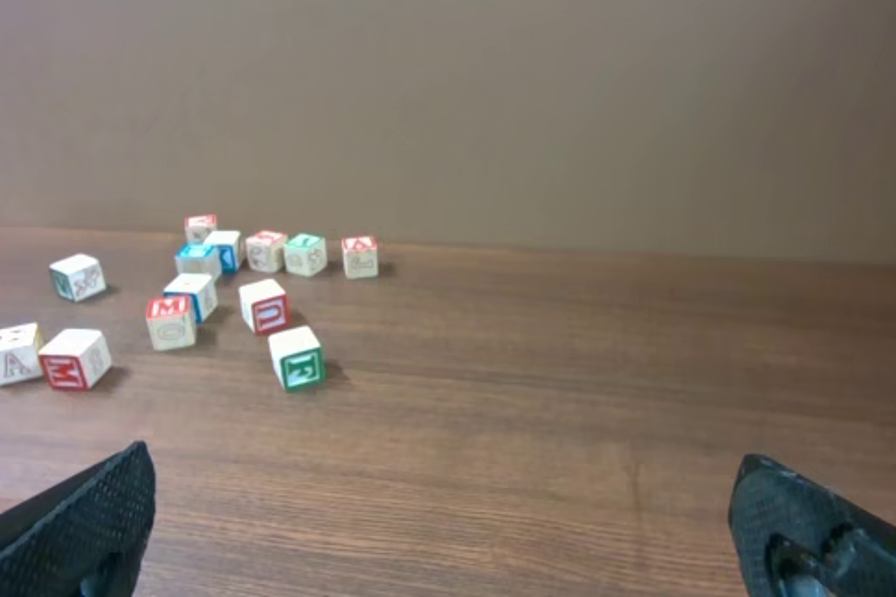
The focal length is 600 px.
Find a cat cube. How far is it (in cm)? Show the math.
Location: (76, 357)
Edges: (75, 329), (75, 389)
Size in the image = 389 − 329 = 60 px
True size ≈ 4.1 cm
Depth = focal length × true size ÷ size in the image = 600 × 4.1 ÷ 60 = 41.0 cm
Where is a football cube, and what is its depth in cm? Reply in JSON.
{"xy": [76, 274], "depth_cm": 52.2}
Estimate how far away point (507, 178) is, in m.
0.603
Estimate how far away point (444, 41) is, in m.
0.553
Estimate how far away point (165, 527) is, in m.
0.312
